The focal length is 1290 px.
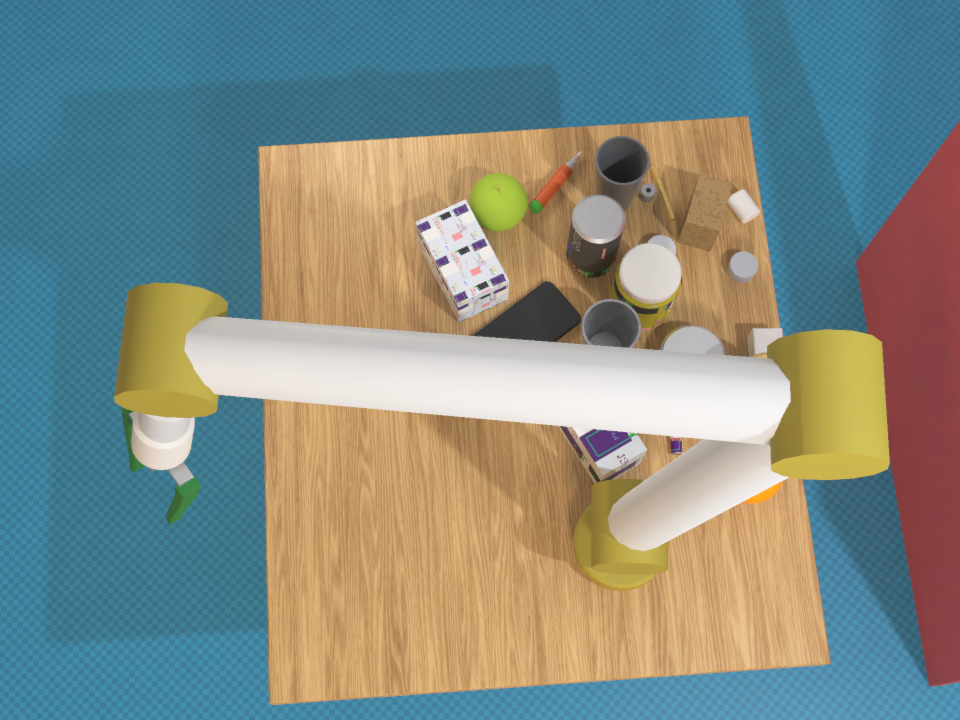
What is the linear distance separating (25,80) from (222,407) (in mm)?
772

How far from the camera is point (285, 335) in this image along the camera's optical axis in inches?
41.70

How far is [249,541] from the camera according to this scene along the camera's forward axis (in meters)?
2.19

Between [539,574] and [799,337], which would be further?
[539,574]

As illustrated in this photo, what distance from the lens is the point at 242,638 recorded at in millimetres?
2139

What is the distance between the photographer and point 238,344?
3.485 ft

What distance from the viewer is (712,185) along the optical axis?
1.65 meters

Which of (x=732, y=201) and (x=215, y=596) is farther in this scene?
(x=215, y=596)

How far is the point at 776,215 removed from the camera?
237.8cm

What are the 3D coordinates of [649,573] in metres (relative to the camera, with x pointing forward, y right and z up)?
(1.484, 0.196, -0.246)

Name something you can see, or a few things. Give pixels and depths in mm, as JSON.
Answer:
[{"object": "cup", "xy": [620, 168], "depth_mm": 1691}]

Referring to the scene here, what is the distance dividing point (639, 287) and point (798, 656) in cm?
48.2

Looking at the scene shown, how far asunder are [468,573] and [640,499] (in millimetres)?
325

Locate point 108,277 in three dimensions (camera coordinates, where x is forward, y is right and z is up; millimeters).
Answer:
(2338, -675, 150)

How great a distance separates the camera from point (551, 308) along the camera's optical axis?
1.67m

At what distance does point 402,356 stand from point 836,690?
1378mm

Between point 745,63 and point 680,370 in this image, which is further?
point 745,63

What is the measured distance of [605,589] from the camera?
1563 millimetres
